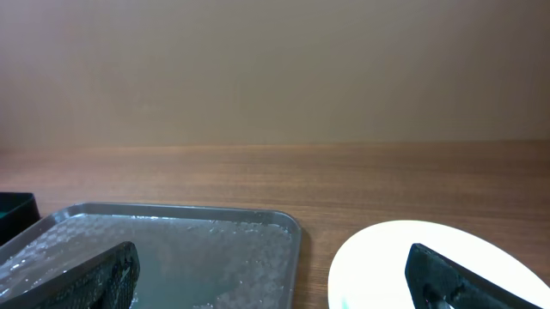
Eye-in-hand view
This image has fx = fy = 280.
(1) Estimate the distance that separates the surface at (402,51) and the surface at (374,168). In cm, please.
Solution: ~22.4 cm
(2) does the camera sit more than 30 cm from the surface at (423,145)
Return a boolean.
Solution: true
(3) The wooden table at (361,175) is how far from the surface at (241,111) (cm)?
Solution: Around 29.3 cm.
